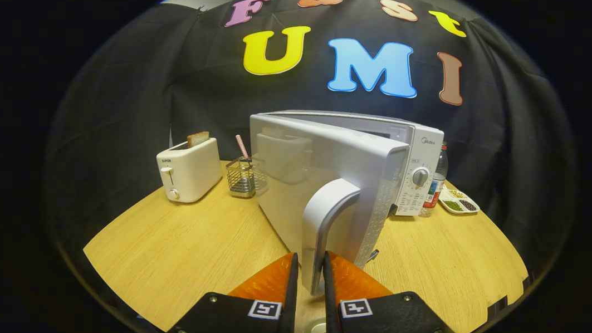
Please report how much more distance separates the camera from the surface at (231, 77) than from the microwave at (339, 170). 57.2 centimeters
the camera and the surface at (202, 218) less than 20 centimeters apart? No
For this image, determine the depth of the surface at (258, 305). 5.9 centimeters
